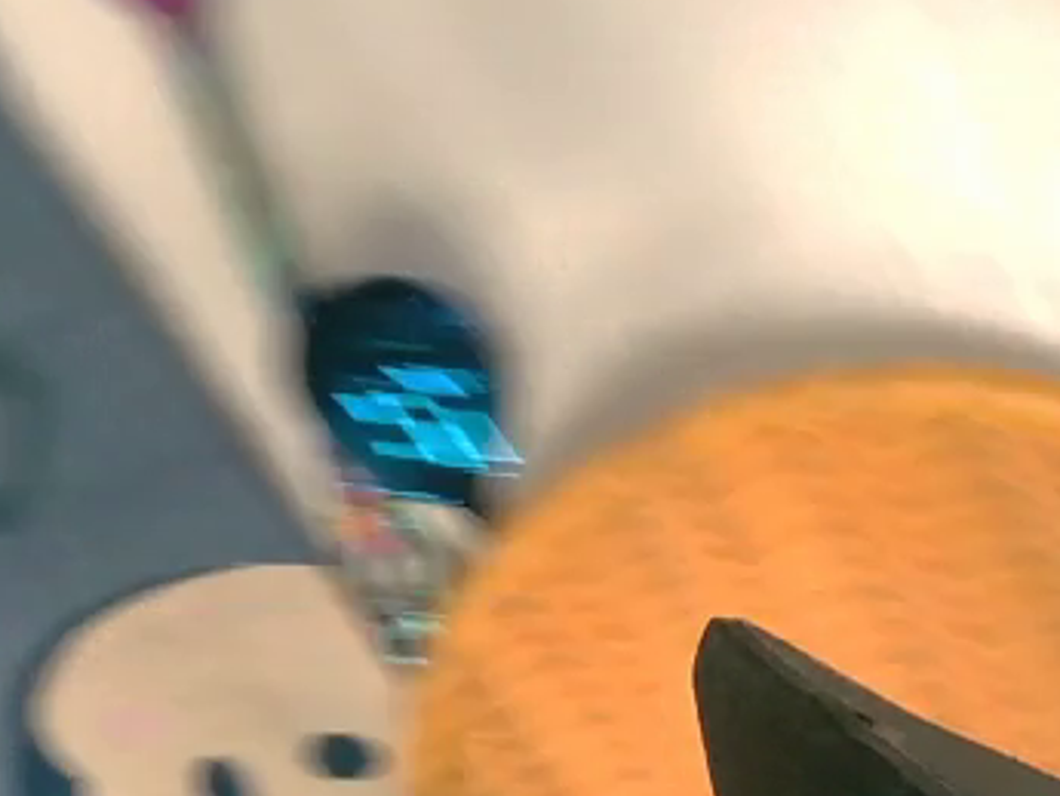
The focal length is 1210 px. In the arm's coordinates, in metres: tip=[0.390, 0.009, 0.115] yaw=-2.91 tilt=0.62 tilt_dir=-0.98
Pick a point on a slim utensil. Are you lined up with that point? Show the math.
Slim utensil: pixel (397, 391)
Going straight down, the gripper lands at: (443, 471)
Offset right in the picture ~ -0.009 m
Offset up in the picture ~ 0.015 m
Picture right, in the arm's axes = (cos(yaw), sin(yaw)) = (cos(-2.91), sin(-2.91)) = (-0.973, -0.230)
Picture up, in the arm's axes = (-sin(yaw), cos(yaw)) = (0.230, -0.973)
Move = offset right * picture right + offset up * picture up = -0.009 * (-0.973, -0.230) + 0.015 * (0.230, -0.973) = (0.012, -0.013) m
Goal = tip + move = (0.390, 0.009) + (0.012, -0.013) = (0.402, -0.004) m
Length of the move = sqrt(0.012**2 + (-0.013)**2) = 0.018 m
Lined up (within 0.02 m)? 0.018 < 0.02, so yes
